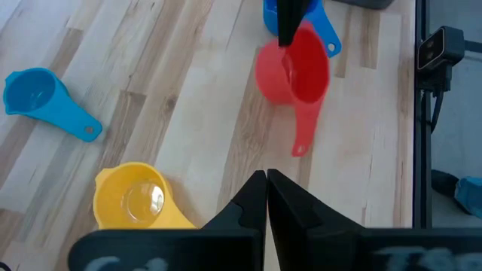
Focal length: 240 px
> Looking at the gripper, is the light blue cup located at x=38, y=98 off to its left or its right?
left
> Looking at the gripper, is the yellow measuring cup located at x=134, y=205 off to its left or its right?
left
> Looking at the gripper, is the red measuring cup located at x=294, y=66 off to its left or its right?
right
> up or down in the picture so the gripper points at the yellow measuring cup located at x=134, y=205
down
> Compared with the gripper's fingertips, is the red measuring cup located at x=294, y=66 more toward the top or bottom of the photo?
top
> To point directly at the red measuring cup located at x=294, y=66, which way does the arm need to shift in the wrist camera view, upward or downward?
up
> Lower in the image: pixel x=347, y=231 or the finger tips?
pixel x=347, y=231
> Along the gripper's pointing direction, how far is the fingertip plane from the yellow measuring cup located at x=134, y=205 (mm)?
150 millimetres
